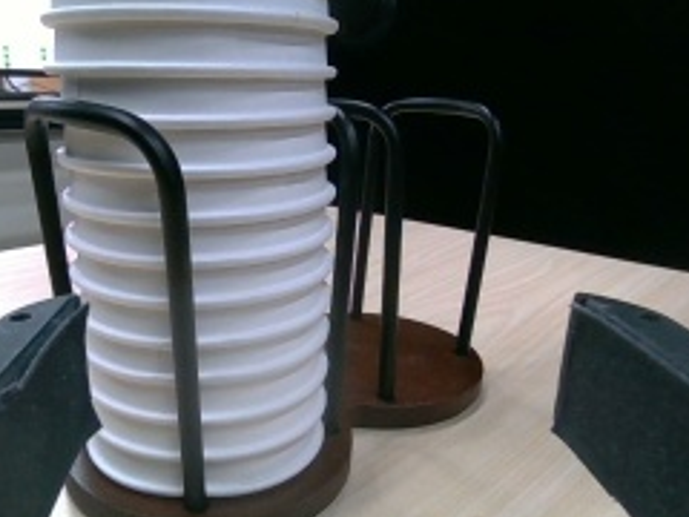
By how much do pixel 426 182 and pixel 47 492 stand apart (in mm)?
953

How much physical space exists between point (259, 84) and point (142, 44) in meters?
0.031

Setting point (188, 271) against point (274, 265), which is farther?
point (274, 265)

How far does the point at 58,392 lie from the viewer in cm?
8.2

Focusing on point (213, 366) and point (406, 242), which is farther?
point (406, 242)

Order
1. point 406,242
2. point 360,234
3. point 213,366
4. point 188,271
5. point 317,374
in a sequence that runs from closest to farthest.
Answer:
point 188,271
point 213,366
point 317,374
point 360,234
point 406,242

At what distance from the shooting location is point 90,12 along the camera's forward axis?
0.150 m

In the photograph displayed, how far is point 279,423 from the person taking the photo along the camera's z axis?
7.67 inches

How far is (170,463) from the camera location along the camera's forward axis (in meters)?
0.184

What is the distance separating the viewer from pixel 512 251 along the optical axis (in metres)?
0.561

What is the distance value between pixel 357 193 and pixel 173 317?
81mm

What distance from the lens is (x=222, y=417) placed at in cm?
18.1

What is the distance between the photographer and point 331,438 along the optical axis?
230 mm

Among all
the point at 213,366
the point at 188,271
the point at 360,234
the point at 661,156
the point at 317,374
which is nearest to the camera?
the point at 188,271

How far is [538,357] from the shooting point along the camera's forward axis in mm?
345

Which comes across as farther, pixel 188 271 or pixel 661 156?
pixel 661 156

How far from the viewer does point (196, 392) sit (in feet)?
0.554

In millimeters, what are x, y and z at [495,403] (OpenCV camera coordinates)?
(67, 66, 291)

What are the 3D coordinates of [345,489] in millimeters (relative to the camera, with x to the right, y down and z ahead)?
(0, 82, 218)

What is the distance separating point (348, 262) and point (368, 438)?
0.261 feet

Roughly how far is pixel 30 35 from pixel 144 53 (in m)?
1.832

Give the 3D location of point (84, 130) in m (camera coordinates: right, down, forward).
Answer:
(-0.071, -0.035, 0.165)

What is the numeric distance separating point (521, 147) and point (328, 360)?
768 mm
